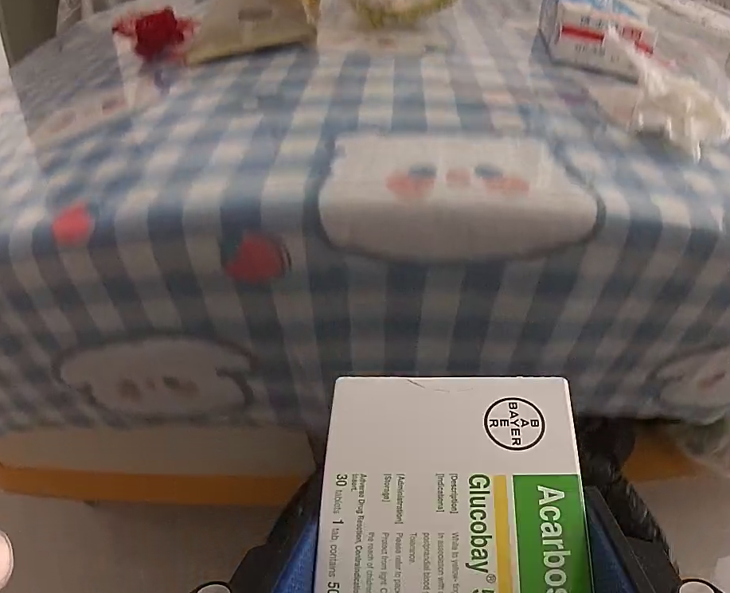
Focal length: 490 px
**delta depth pixel (382, 102) vs pixel (92, 231)?**
My estimate is 5.2 cm.

**Find the distance between pixel (273, 442) and the camera.**
About 35.0 cm.

**So is pixel (332, 278) further from the camera than 11 cm, would you say? Return a boolean.**
true

**Estimate the camera's range to pixel (244, 480).**
The camera is 39.7 cm from pixel (244, 480).

**How far are pixel (555, 143) and pixel (126, 538) from each other?**
About 62.5 cm, straight-line.

**Pixel (555, 143) — depth?**
About 19.7 cm from the camera.

